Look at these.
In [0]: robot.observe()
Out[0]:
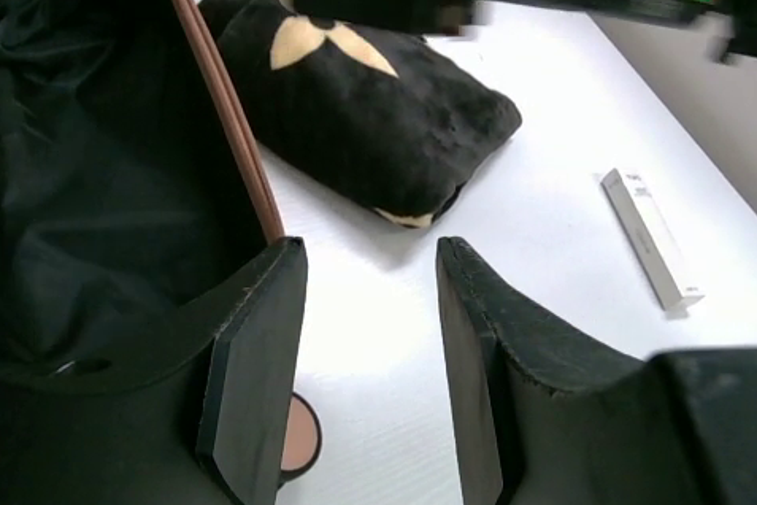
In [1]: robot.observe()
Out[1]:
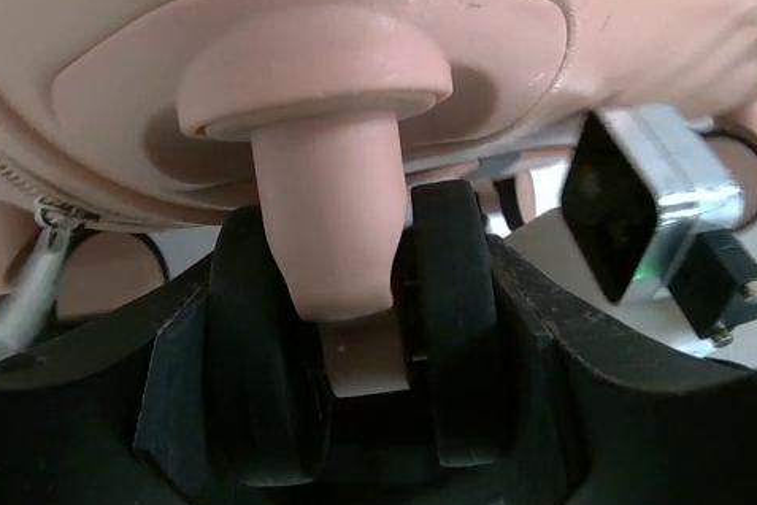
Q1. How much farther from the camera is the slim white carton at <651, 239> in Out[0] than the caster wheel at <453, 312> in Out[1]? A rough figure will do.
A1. 54 cm

